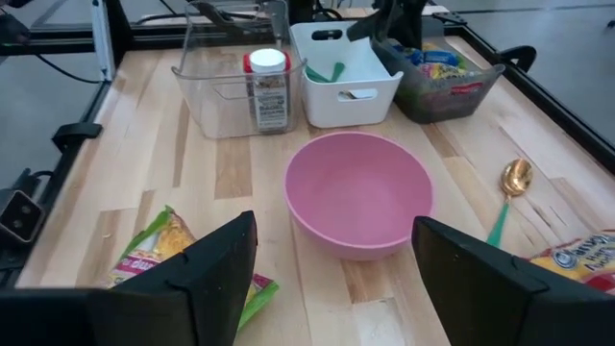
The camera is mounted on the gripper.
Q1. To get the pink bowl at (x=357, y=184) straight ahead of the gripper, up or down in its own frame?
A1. Shift down.

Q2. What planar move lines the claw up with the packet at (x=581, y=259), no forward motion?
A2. 10.0 in right and 4.9 in down, roughly.

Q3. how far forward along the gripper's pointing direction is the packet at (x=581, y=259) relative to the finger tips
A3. About 6.1 in along the axis.

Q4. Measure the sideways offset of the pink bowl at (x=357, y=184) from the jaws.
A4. 1.9 in right or so.

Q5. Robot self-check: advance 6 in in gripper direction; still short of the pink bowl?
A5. yep

